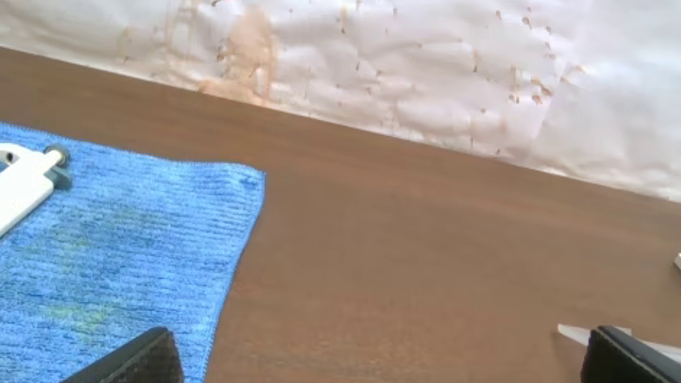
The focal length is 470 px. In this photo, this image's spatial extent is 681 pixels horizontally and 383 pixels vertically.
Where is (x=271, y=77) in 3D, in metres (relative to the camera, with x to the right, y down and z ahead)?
(-0.086, -0.143, 0.592)

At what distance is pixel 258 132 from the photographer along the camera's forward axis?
542 mm

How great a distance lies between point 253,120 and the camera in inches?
22.25

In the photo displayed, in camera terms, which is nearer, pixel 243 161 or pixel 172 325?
pixel 172 325

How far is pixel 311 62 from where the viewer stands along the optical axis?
0.581m

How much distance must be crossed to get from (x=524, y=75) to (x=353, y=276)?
1.215 feet

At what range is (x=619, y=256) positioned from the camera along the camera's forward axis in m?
0.485

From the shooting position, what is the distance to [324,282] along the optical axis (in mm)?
358

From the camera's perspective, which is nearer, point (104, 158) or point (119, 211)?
point (119, 211)

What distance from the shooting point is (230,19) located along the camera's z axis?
0.562 meters

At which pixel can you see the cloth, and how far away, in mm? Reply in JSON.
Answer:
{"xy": [135, 282], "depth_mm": 317}

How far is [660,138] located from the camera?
61.1 cm

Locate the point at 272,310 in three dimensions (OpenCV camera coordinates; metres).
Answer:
(-0.046, 0.081, 0.324)

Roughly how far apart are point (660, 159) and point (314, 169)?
0.492 m

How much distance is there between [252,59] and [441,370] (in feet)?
1.410

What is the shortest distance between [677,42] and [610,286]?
344 millimetres

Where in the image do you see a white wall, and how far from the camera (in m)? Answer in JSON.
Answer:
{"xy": [498, 22], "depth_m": 0.548}

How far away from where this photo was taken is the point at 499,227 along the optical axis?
0.484 meters

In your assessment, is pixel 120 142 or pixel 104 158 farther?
pixel 120 142
